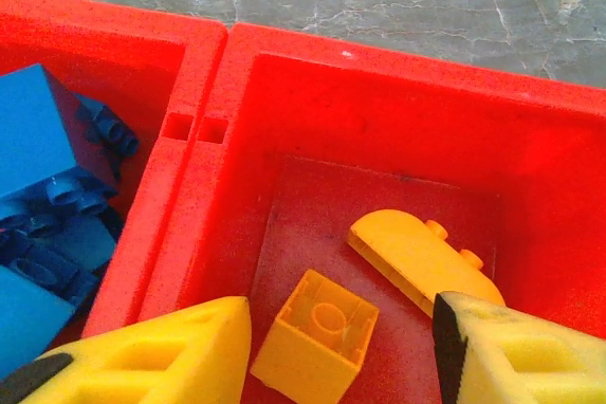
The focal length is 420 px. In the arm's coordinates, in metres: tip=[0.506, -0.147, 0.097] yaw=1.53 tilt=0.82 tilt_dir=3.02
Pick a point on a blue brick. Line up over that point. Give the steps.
Blue brick: pixel (57, 173)
Where the gripper would land: (329, 316)
Gap right in the picture ≈ -0.079 m
Gap up in the picture ≈ 0.038 m
Picture right, in the arm's axes = (cos(yaw), sin(yaw)) = (cos(1.53), sin(1.53)) = (0.041, 0.999)
Picture up, in the arm's axes = (-sin(yaw), cos(yaw)) = (-0.999, 0.041)
Move = gap right × picture right + gap up × picture up = -0.079 × (0.041, 0.999) + 0.038 × (-0.999, 0.041) = (-0.041, -0.077) m
Target = tip + move = (0.506, -0.147) + (-0.041, -0.077) = (0.465, -0.224) m
Length of the move = √((-0.041)² + (-0.077)²) = 0.087 m
Lined up already (within 0.02 m)? 0.087 ≥ 0.02, so no
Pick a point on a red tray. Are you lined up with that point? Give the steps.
Red tray: pixel (320, 131)
Where the gripper would land: (329, 316)
Gap right in the picture ≈ -0.003 m
Gap up in the picture ≈ 0.064 m
Picture right, in the arm's axes = (cos(yaw), sin(yaw)) = (cos(1.53), sin(1.53)) = (0.041, 0.999)
Picture up, in the arm's axes = (-sin(yaw), cos(yaw)) = (-0.999, 0.041)
Move = gap right × picture right + gap up × picture up = -0.003 × (0.041, 0.999) + 0.064 × (-0.999, 0.041) = (-0.064, 0.000) m
Target = tip + move = (0.506, -0.147) + (-0.064, 0.000) = (0.442, -0.147) m
Length of the move = √((-0.064)² + 0.000²) = 0.064 m
Lined up (within 0.02 m)? 0.064 ≥ 0.02, so no
